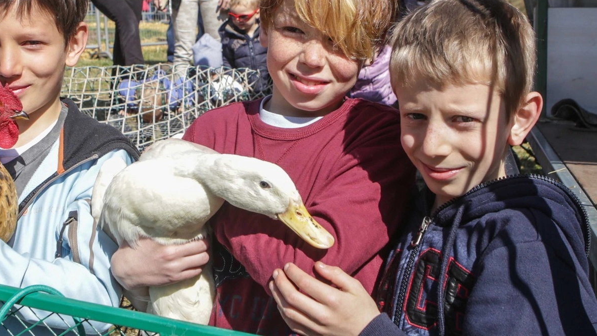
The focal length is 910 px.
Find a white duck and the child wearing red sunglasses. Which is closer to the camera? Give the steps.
White duck: pixel (187, 209), depth: about 120.4 cm
Child wearing red sunglasses: pixel (245, 37), depth: about 333.7 cm
Depths: 120.4 < 333.7
Closer to the camera: white duck
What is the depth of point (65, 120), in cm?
153.5
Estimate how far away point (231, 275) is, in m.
1.321
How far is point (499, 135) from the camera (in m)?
1.203
